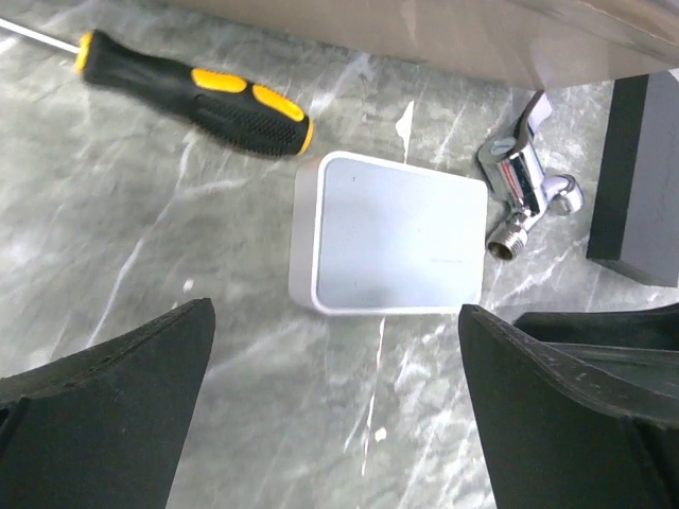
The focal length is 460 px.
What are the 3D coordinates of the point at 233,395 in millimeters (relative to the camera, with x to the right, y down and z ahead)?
(-45, 60, 196)

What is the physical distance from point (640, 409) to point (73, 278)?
0.170 metres

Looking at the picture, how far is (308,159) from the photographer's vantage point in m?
0.211

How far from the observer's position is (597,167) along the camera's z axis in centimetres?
34.2

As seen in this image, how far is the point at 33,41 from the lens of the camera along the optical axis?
156mm

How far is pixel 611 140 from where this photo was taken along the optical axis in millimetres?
341

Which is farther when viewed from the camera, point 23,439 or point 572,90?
point 572,90

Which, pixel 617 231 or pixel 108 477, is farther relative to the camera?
pixel 617 231

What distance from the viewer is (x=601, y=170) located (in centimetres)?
34.2

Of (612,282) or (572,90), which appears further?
(612,282)

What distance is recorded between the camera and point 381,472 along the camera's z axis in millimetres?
239

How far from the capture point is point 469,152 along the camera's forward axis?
267 mm

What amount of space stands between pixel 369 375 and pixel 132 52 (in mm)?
174

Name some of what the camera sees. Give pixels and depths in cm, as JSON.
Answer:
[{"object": "switch", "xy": [646, 174], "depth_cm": 33.2}, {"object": "black-yellow screwdriver", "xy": [196, 92], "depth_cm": 16.4}, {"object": "chrome tap fitting", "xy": [526, 189], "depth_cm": 25.9}, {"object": "silver-grey tin", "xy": [393, 237], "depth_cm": 21.0}]

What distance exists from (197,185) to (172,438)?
10.1 centimetres

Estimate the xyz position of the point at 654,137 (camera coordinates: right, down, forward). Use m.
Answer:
(0.237, -0.088, 0.335)

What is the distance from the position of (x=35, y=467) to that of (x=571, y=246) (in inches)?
13.23

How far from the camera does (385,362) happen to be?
0.239 meters
